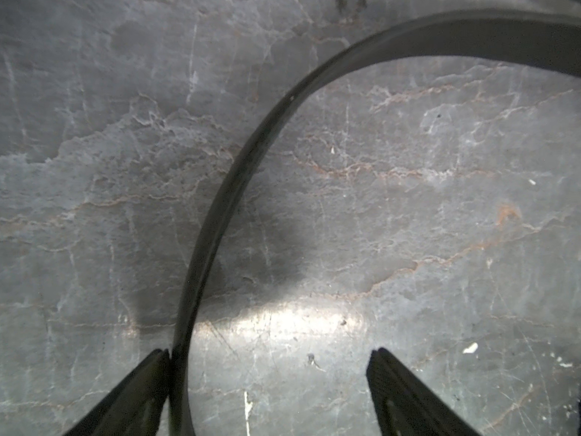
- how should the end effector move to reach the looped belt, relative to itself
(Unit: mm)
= right by 152, then up by 102, then forward by 101
